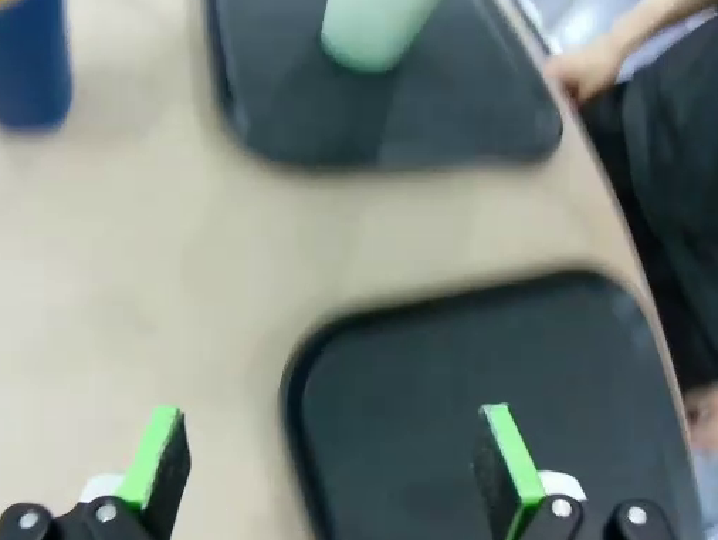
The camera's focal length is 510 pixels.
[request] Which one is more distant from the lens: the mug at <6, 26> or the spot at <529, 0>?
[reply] The spot at <529, 0>
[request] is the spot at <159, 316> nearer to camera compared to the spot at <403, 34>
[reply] Yes
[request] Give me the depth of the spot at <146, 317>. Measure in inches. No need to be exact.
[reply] 10 inches
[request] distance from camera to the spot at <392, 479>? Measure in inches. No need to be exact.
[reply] 10 inches
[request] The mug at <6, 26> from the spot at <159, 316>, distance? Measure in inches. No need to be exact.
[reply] 7 inches
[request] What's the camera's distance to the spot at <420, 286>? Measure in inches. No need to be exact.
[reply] 12 inches
